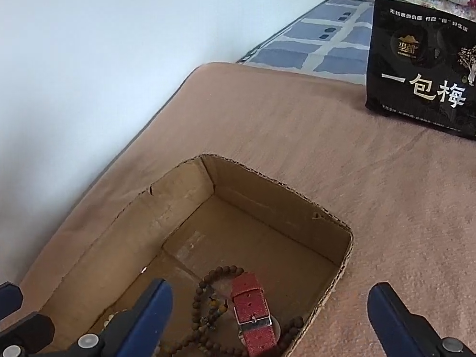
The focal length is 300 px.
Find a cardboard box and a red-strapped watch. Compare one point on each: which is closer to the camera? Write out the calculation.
Cardboard box: at (212, 213), depth ≈ 29.5 cm
Red-strapped watch: at (249, 304), depth ≈ 17.2 cm
Depths: 17.2 < 29.5
Closer: red-strapped watch
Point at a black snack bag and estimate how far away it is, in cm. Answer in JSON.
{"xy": [446, 71], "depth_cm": 28.0}
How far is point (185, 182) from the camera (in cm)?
27.5
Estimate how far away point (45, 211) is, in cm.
31.7
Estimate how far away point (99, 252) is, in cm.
22.7
